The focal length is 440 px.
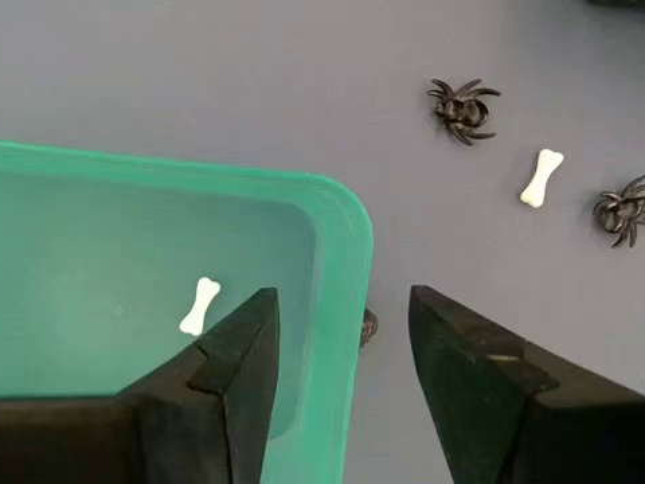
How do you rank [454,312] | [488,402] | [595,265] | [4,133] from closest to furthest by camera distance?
[488,402]
[454,312]
[4,133]
[595,265]

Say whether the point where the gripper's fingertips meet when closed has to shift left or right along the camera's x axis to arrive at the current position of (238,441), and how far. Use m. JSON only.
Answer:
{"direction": "left", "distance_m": 0.018}

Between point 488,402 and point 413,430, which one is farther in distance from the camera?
point 413,430

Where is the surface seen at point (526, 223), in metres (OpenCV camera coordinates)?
(0.089, -0.008, 0.197)

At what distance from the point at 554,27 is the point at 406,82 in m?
0.068

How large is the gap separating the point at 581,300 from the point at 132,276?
0.199 metres

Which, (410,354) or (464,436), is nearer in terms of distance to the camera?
(464,436)

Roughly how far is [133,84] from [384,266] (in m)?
0.133

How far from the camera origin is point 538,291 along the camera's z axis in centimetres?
19.9

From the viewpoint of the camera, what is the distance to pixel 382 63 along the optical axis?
187 mm

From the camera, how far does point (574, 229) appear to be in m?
0.198

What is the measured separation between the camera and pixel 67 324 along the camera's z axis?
185 millimetres

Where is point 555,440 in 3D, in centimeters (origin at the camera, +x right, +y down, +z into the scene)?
(2.9, 2.5, 5.6)

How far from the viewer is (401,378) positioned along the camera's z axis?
197 millimetres

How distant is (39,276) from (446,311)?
0.173 metres

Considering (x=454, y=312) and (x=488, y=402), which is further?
(x=454, y=312)

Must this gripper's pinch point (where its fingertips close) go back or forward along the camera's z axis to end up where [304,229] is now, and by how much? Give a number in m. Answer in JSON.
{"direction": "forward", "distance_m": 0.081}

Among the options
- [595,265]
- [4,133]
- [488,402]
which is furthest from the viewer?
[595,265]

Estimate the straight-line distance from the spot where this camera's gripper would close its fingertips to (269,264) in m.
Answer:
0.086

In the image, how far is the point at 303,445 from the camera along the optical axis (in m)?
0.196

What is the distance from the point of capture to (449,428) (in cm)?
8.6

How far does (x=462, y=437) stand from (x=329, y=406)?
116 mm

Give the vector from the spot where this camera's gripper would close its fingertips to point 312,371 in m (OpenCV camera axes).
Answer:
(-0.010, 0.039, 0.085)

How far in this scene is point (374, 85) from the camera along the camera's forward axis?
0.188 metres

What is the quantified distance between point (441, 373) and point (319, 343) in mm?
108

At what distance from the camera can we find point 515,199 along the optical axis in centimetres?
19.6

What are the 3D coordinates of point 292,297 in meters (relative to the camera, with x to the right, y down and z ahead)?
(-0.014, 0.024, 0.192)
